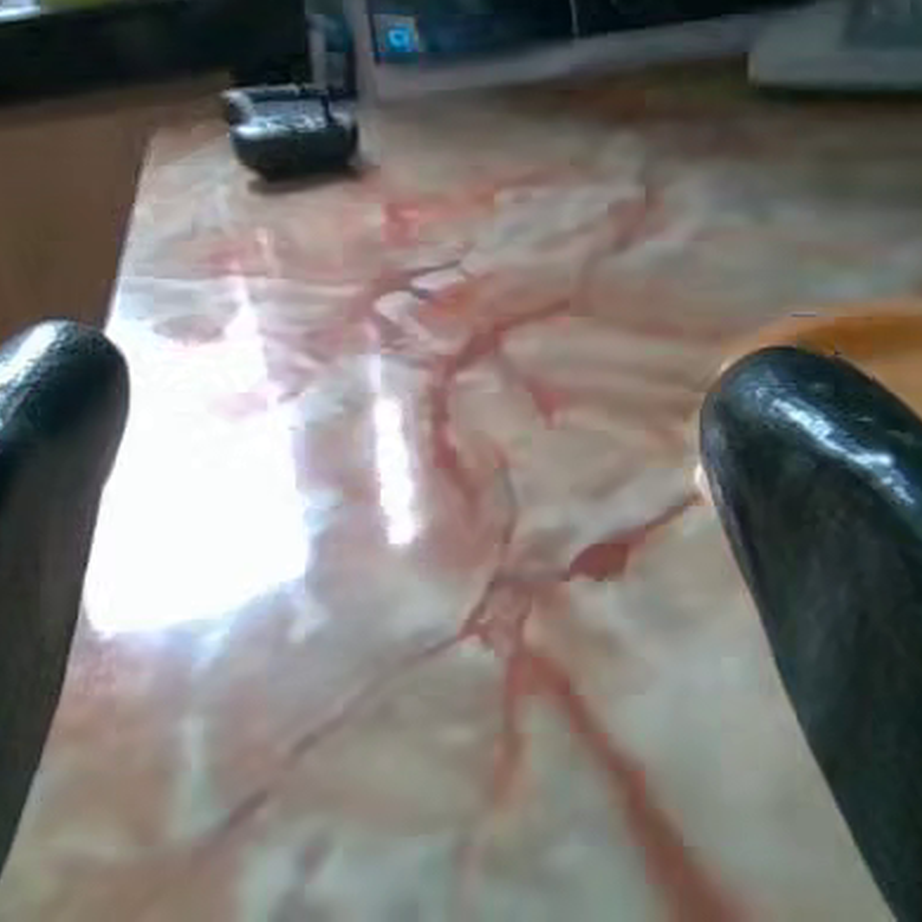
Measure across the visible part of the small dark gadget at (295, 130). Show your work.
Actual size ≈ 8.3 cm
Edge pixels: (232, 138), (356, 124)
Size in pixels = √((356 - 232)² + (138 - 124)²) = 125 px
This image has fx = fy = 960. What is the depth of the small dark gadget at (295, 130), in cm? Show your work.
Distance from the camera = focal length × actual size / size in pixels = 960 × 8.3 / 125 = 63.7 cm
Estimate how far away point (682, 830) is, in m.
0.177
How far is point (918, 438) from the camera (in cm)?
7.6
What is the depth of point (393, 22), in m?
0.910
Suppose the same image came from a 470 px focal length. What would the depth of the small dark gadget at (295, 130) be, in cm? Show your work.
Distance from the camera = focal length × actual size / size in pixels = 470 × 8.3 / 125 = 31.2 cm
